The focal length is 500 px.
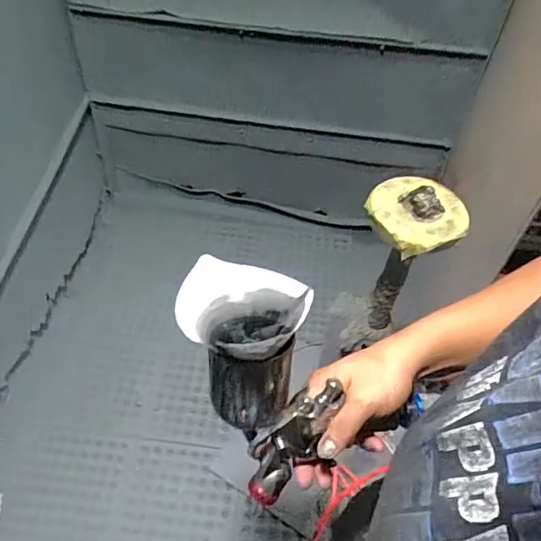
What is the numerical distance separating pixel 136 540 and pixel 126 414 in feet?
1.140

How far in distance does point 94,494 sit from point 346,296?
2.956ft

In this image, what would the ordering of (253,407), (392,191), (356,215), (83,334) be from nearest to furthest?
1. (253,407)
2. (392,191)
3. (83,334)
4. (356,215)

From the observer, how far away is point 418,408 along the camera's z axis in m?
0.494

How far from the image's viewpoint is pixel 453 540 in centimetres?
31.3

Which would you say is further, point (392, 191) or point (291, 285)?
point (392, 191)

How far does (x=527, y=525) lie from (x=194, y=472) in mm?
1232

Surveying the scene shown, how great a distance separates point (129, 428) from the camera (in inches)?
56.92

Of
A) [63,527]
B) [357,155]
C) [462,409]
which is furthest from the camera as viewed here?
[357,155]

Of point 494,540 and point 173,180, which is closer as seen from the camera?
point 494,540

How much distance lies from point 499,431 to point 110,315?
1577 mm

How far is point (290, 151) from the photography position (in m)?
1.847

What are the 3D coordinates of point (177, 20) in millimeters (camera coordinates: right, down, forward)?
(-275, -741, 1468)

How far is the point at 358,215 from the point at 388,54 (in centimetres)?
77.0

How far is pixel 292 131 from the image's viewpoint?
1813 mm

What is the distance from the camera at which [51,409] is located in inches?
58.05

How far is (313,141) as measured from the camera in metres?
1.840

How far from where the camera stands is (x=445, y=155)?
179.6 centimetres

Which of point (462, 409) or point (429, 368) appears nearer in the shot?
point (462, 409)

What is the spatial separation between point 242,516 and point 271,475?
3.290 feet

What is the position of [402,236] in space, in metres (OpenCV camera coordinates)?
(0.188, -0.048, 0.706)

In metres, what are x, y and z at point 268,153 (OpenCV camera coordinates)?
(-0.008, -0.439, 1.855)

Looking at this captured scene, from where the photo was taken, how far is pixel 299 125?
5.912 ft
